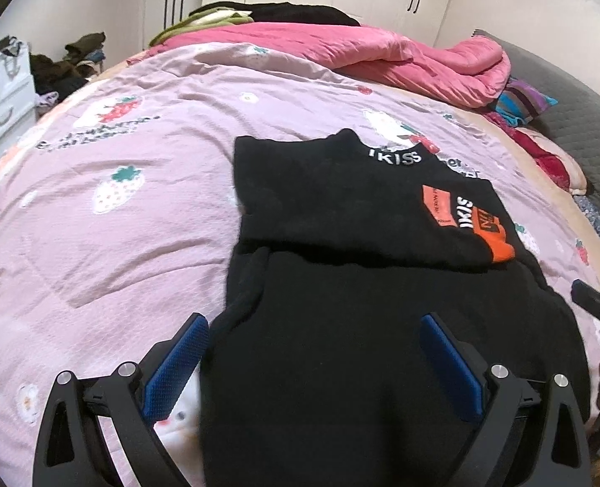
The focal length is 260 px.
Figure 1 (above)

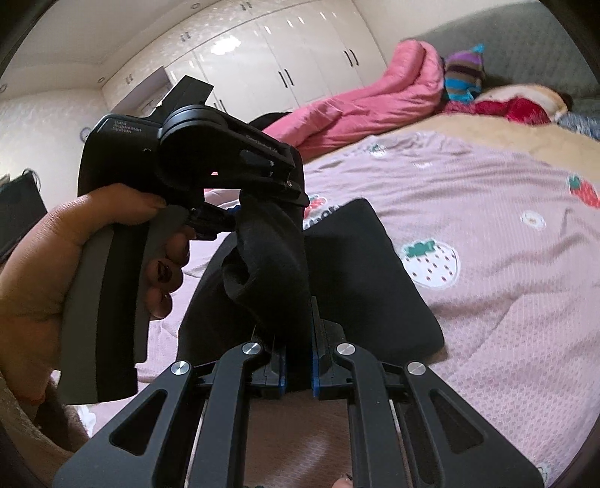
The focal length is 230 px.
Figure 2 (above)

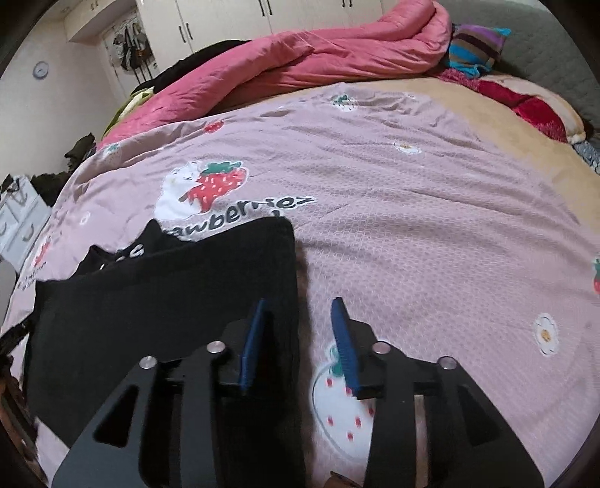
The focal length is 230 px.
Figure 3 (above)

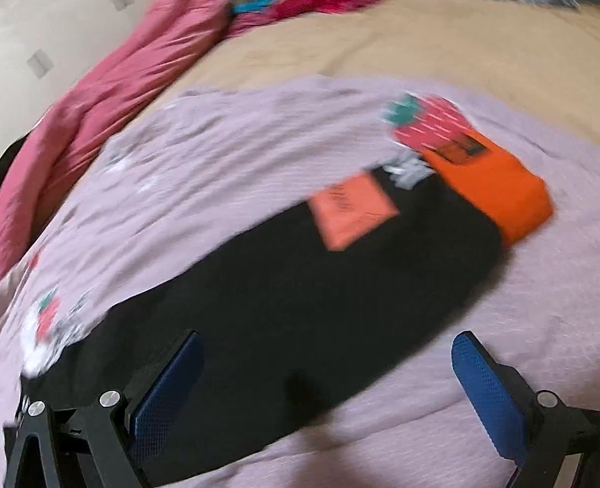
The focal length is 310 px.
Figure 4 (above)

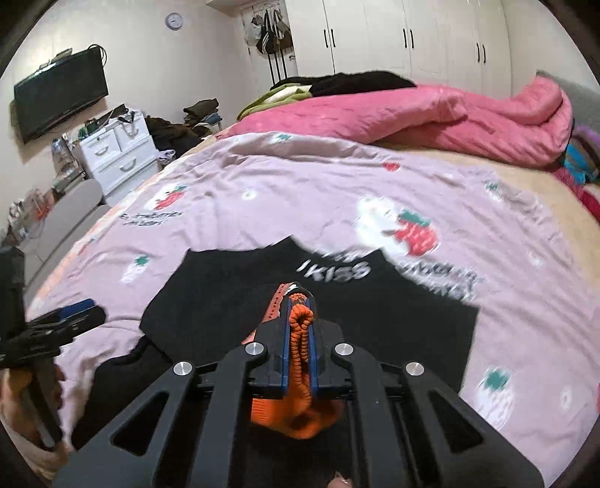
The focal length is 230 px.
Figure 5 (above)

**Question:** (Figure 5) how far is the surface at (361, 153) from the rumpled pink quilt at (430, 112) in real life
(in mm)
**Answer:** 321 mm

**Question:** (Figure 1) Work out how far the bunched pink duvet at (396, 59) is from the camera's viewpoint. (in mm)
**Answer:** 747 mm

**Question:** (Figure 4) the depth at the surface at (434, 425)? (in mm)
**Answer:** 94 mm

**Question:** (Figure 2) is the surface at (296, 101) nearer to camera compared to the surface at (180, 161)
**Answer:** no

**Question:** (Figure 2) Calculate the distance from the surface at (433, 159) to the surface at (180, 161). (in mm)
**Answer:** 446 mm

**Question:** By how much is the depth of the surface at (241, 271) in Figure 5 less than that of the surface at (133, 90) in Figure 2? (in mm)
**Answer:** 1507 mm

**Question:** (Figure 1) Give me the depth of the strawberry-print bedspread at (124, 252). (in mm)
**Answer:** 178 mm

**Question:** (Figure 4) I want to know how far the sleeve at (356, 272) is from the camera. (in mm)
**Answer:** 149 mm

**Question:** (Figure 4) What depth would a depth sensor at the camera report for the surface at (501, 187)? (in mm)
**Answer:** 125 mm

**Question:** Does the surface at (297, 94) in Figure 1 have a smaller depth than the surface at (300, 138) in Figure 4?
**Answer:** no

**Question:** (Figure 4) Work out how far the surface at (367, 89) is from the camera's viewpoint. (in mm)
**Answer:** 241 mm

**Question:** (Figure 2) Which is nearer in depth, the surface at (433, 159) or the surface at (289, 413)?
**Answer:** the surface at (289, 413)

